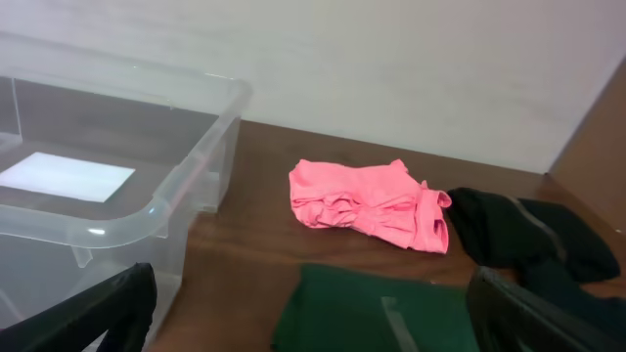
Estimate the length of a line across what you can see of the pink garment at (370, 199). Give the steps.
Actual span ~ 19.6 cm
Edges: (290, 188), (440, 209)
Apparent span = sqrt((440 - 290)**2 + (209 - 188)**2) = 151 px
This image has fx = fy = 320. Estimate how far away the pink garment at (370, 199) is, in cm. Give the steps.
Depth = focal length * actual span / apparent span = 320 * 19.6 / 151 = 41.5 cm
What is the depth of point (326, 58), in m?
0.559
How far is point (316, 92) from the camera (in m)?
0.590
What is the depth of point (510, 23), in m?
0.538
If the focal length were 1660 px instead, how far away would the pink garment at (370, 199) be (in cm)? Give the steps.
Depth = focal length * actual span / apparent span = 1660 * 19.6 / 151 = 215.5 cm
